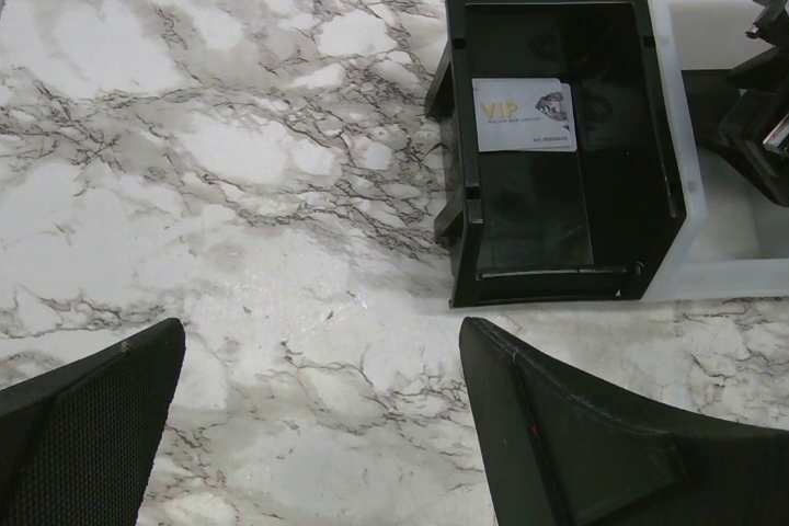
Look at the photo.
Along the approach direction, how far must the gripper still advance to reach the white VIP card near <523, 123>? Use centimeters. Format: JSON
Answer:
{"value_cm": 21.5}
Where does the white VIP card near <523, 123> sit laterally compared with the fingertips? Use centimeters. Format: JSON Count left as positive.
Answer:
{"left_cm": -13.7}
